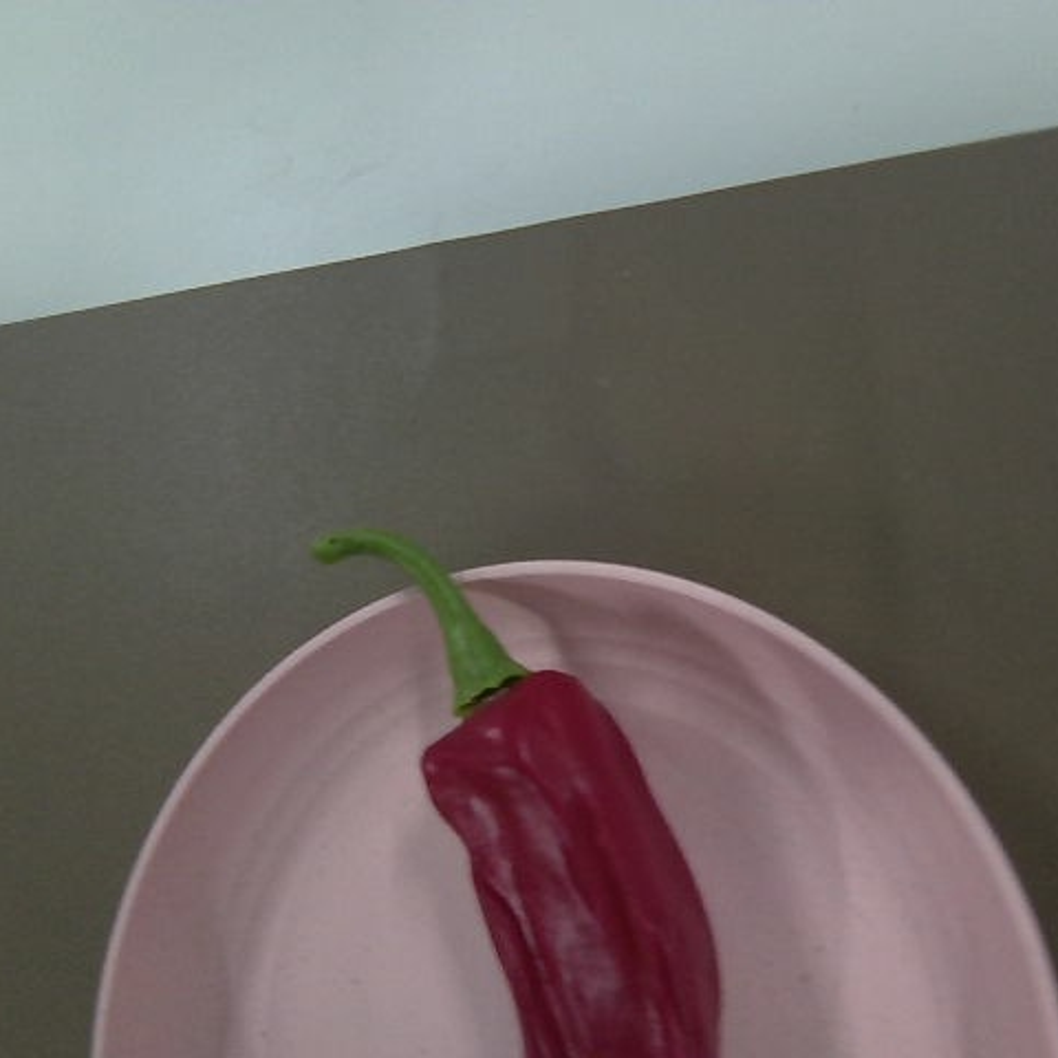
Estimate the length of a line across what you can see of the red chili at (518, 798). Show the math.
True size ≈ 3.5 cm
Endpoints: (452, 826), (631, 751)
Size in the image = √((631 - 452)² + (826 - 751)²) = 194 px
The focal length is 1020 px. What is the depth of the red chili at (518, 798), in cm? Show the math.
Depth = focal length · true size / size in the image = 1020 · 3.5 / 194 = 18.4 cm
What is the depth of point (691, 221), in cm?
25.1
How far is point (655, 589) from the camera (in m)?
0.20
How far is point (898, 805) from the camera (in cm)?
19.2
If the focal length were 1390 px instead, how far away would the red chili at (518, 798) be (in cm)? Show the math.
Depth = focal length · true size / size in the image = 1390 · 3.5 / 194 = 25.1 cm
